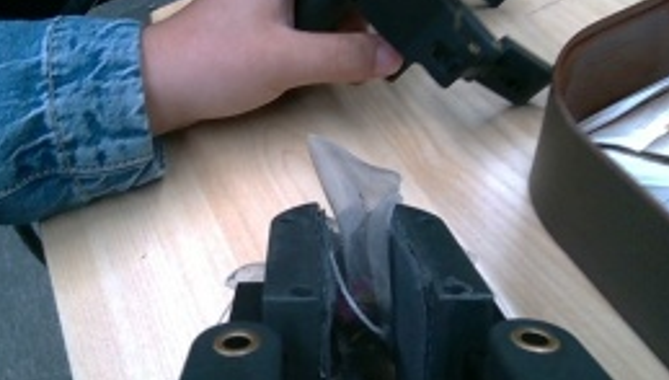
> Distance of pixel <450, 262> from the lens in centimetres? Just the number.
8.4
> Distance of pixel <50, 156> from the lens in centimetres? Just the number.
23.6
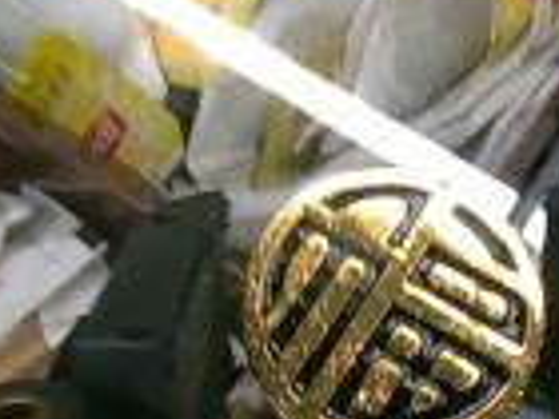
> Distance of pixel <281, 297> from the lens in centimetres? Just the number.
8.9
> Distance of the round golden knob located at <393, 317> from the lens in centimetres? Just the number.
8.7
